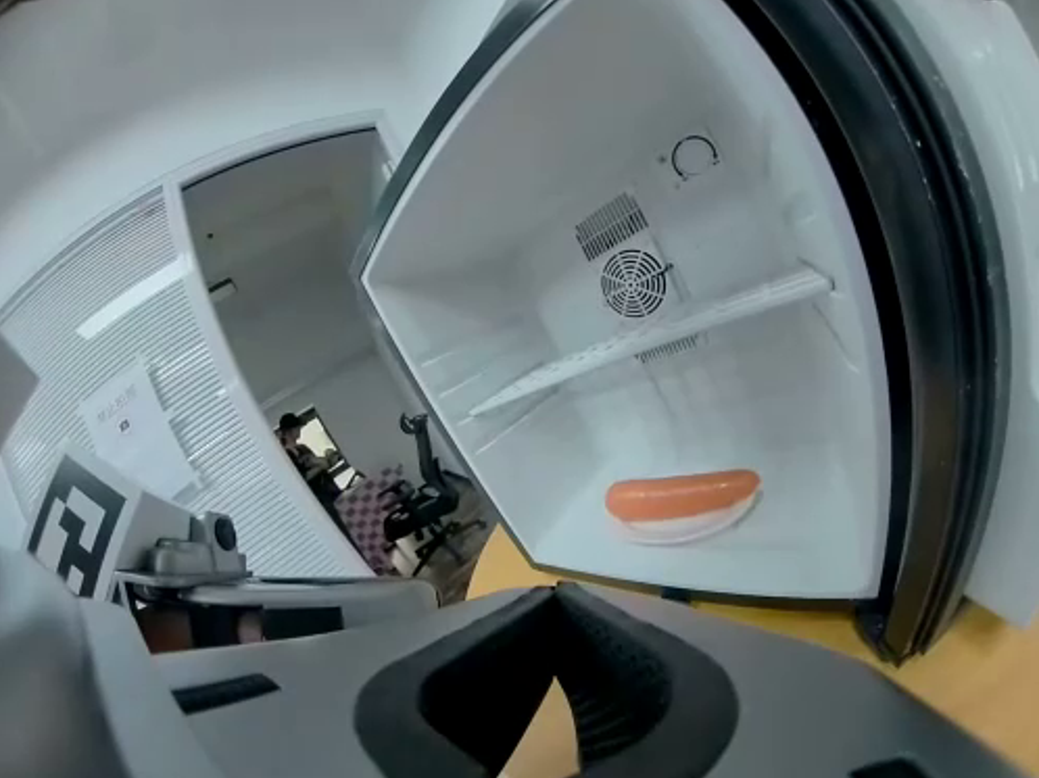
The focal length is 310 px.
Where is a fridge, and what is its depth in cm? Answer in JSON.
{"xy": [733, 265], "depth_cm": 28.0}
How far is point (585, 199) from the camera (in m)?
0.327
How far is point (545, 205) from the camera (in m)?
0.333
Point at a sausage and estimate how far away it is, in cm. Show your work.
Position in the image: (681, 495)
Edges: (605, 504), (755, 489)
Span in pixels = √((755 − 605)² + (504 − 489)²) = 151 px
Real span ≈ 16.5 cm
Depth = focal length × real span / span in pixels = 310 × 16.5 / 151 = 33.9 cm
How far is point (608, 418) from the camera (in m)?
0.487
